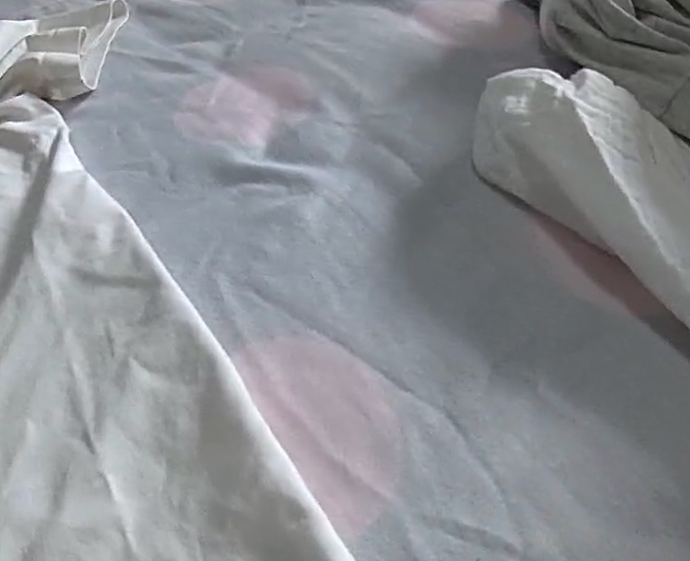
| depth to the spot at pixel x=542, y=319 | 7.6in |
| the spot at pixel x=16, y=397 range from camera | 7.3in |
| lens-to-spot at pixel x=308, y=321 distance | 7.8in |
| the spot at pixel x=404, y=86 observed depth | 11.2in |
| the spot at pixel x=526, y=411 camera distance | 6.8in |
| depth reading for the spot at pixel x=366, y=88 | 11.1in |
